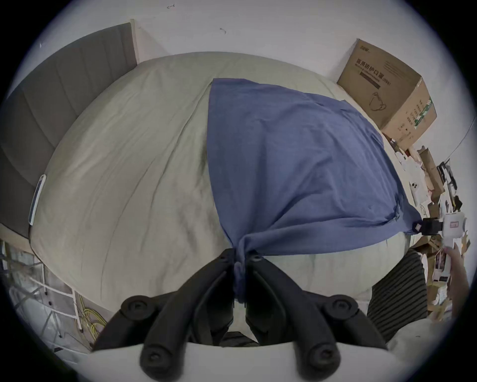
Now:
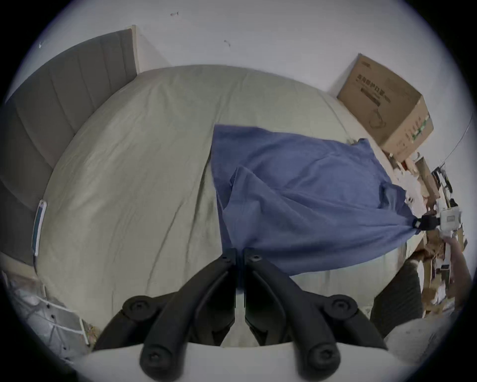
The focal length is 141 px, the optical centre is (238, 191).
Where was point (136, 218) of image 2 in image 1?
[118, 172]
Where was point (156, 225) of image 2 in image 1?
[135, 176]
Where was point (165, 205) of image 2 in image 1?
[146, 158]
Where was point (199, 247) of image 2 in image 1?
[171, 195]
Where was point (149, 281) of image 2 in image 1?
[119, 231]
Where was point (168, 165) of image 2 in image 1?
[154, 127]
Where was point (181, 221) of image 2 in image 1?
[158, 170]
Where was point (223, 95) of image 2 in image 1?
[215, 73]
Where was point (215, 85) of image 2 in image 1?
[209, 66]
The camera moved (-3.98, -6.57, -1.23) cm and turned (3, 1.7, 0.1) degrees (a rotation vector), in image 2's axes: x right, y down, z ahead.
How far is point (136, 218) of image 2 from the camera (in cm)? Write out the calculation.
In image 1: (118, 172)
Lens distortion: too large to triangulate
Depth ≈ 18.5 cm
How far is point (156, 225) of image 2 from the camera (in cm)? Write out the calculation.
In image 1: (135, 176)
Lens distortion: too large to triangulate
Depth ≈ 18.8 cm
